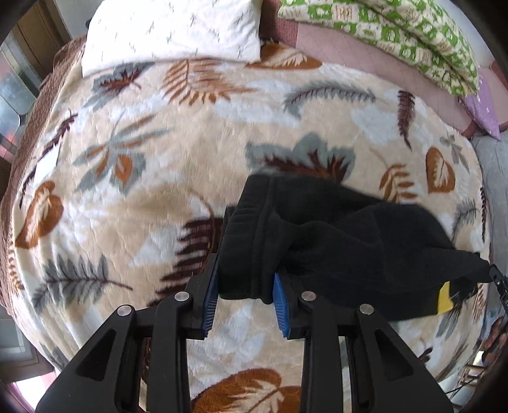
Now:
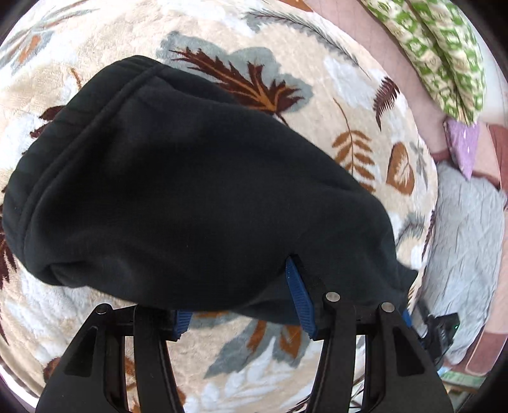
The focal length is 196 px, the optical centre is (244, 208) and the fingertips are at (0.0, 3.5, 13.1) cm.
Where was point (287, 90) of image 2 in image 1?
[338, 163]
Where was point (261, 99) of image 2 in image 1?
[325, 179]
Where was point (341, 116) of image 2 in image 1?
[379, 160]
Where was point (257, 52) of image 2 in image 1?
[308, 140]
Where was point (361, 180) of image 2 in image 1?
[407, 202]
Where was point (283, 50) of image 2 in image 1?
[323, 127]
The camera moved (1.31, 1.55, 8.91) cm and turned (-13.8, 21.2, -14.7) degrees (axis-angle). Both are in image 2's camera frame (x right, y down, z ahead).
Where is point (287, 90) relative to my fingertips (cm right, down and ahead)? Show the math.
Same point in image 1: (338, 163)
Lens distortion: too large to triangulate
Estimated depth: about 15.7 cm
Right of the camera: about 4.1 cm
Down from the camera: about -11.1 cm
From the fingertips = (right, down, depth) - fingertips = (4.1, -11.1, 15.7) - (0.0, 3.5, 13.1) = (4.1, -14.6, 2.6) cm
Between the fingers? no
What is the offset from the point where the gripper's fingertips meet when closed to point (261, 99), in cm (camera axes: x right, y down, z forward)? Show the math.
Same point in image 1: (325, 179)
Lens distortion: too large to triangulate
Estimated depth: about 14.5 cm
Right of the camera: about 1.4 cm
Down from the camera: about -9.1 cm
From the fingertips = (right, down, depth) - fingertips = (1.4, -9.1, 14.5) - (0.0, 3.5, 13.1) = (1.4, -12.6, 1.4) cm
Between the fingers? no
